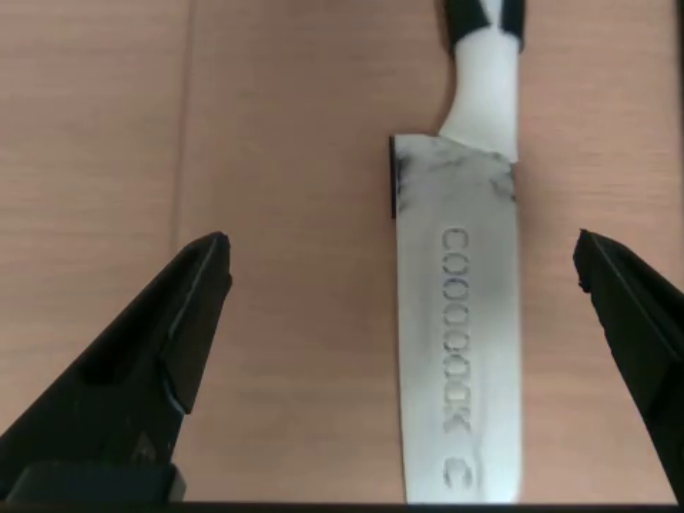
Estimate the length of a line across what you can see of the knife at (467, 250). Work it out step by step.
True size ≈ 4.7 cm
Endpoints: (398, 250), (518, 251)
Size in the image = √((518 − 398)² + (251 − 250)²) = 120 px
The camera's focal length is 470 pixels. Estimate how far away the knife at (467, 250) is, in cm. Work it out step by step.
Depth = focal length × true size / size in the image = 470 × 4.7 / 120 = 18.4 cm
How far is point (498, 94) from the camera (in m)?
0.182
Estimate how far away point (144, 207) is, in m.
0.194
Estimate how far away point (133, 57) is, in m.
0.204
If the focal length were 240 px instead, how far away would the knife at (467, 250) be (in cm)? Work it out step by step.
Depth = focal length × true size / size in the image = 240 × 4.7 / 120 = 9.4 cm
